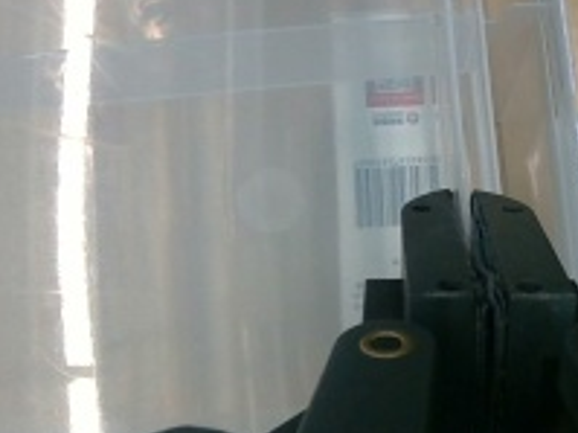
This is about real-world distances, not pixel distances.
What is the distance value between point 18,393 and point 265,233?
0.102m

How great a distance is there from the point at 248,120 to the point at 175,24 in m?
0.047

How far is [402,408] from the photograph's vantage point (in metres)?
0.065

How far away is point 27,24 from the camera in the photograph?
266 mm

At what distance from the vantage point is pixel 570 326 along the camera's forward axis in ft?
0.255

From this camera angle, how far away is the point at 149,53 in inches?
10.03

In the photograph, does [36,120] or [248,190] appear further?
[36,120]

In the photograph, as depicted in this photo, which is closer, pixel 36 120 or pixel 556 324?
pixel 556 324

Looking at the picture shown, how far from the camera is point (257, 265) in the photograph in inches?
9.00

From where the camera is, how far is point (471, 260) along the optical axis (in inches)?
3.84

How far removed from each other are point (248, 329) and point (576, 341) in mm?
162

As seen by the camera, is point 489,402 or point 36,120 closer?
point 489,402

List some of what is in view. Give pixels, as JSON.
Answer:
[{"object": "barcode label", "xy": [390, 187]}]

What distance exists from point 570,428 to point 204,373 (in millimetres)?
168

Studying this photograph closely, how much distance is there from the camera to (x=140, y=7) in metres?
0.257

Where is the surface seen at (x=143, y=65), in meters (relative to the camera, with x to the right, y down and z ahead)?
(-0.052, -0.056, 0.255)

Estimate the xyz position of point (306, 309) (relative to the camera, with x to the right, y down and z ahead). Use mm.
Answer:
(7, 32, 220)

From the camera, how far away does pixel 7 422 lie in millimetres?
237
